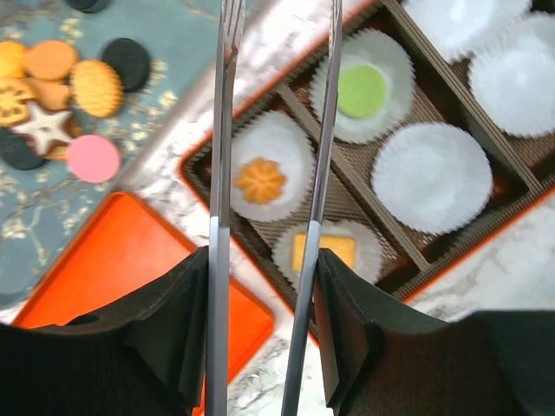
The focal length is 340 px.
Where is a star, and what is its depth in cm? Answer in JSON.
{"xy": [43, 126], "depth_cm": 29.1}
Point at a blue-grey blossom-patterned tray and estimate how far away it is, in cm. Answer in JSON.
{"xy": [47, 204], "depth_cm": 33.2}
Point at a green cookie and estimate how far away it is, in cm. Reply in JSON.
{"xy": [362, 87], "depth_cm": 29.5}
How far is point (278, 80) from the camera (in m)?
0.261
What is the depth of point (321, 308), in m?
0.119
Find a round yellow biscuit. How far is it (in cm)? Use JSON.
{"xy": [95, 82], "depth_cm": 29.5}
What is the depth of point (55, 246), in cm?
33.6
